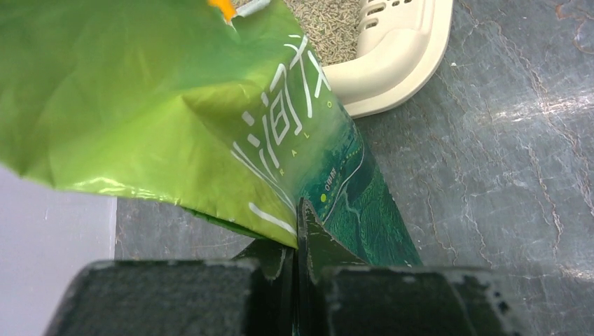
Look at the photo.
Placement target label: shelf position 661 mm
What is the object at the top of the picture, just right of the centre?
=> It is a cream-coloured plastic container with slots, holding greyish-brown granules.
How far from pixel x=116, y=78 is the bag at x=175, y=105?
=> 16 millimeters or so.
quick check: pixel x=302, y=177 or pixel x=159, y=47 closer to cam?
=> Pixel x=159, y=47 is in front.
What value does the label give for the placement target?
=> The label gives a value of 661 mm.
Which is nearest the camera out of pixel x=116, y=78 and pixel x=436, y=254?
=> Pixel x=116, y=78 is nearer the lens.
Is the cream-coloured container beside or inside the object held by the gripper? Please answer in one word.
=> Beside.
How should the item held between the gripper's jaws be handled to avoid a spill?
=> It should be gripped firmly and kept steady, as it is flexible and any contents could spill out.
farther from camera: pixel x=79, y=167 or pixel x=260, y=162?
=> Looks like pixel x=260, y=162.
